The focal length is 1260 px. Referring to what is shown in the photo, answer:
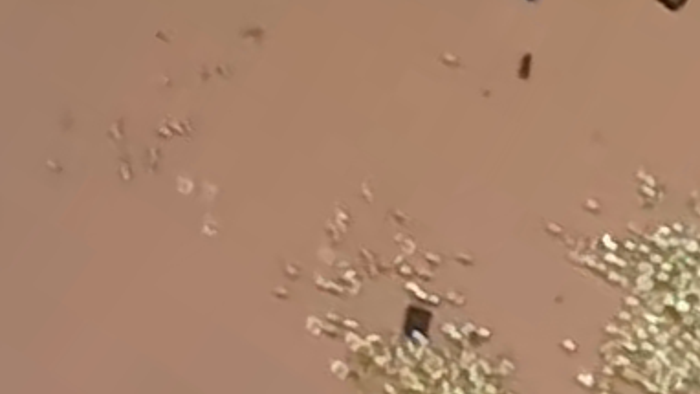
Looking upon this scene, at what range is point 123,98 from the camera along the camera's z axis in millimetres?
434

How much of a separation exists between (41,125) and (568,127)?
0.603 feet

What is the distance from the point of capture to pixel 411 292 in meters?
0.419

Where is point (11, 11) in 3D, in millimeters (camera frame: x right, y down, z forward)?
(-122, -67, 442)

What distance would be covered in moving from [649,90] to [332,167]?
0.381ft

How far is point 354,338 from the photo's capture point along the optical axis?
410 mm

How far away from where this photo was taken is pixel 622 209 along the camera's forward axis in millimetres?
439

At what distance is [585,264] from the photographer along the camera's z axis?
1.406 feet

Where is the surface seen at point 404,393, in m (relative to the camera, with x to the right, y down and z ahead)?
(0.016, 0.061, 0.404)

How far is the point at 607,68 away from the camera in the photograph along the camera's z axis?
0.460m

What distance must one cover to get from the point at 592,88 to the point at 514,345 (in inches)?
3.98

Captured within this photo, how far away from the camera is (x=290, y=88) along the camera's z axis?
44.7cm

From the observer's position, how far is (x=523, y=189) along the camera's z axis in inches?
17.28

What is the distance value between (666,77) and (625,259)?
7.3 centimetres

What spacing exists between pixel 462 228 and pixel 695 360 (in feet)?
0.269

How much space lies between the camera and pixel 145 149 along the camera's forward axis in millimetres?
429

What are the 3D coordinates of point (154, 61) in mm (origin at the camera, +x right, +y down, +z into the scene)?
(-69, -48, 442)

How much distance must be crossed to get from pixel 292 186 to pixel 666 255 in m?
0.124
